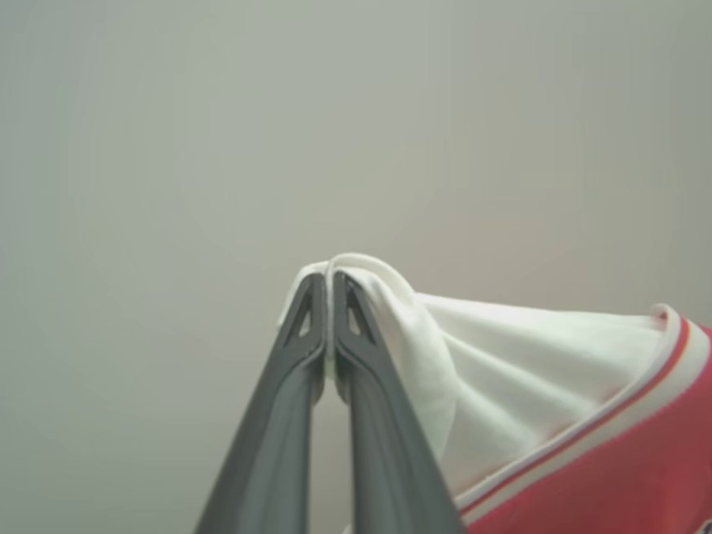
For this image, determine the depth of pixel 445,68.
33.9 centimetres

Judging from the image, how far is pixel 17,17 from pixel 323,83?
25.7 centimetres

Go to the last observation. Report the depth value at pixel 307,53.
31.9 centimetres

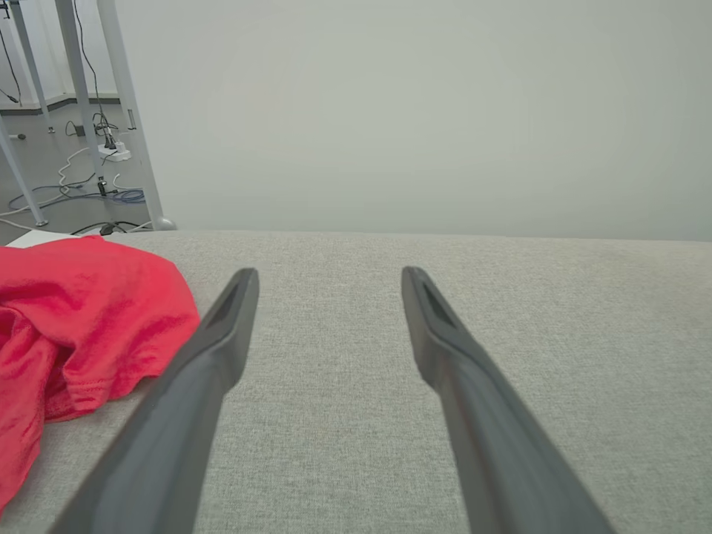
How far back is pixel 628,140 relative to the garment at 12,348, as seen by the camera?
42.9 centimetres

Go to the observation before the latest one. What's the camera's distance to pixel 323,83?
32.0 centimetres

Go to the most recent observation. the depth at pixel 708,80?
58.6 centimetres

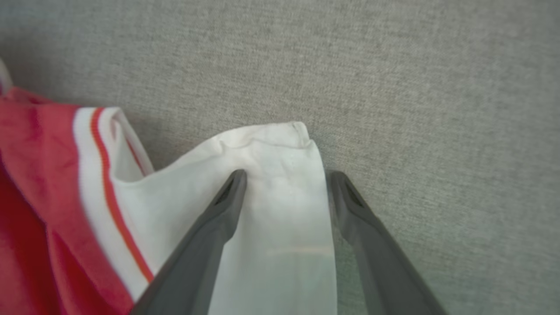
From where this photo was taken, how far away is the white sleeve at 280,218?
9.6 centimetres

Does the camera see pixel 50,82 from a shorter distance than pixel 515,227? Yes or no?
No

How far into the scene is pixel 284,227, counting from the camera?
9.6 centimetres

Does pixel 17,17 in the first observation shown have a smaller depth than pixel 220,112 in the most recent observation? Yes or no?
No

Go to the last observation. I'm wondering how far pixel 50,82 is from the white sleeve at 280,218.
14.6 centimetres

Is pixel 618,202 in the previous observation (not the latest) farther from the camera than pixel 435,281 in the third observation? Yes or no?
Yes

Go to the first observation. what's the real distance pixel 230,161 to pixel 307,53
11.0 centimetres

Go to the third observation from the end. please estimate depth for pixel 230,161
32.8 centimetres

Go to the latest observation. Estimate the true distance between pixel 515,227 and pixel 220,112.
13.9 centimetres

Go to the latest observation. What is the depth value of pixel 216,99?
10.1 centimetres

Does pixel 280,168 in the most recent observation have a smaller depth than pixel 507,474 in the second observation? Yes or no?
No

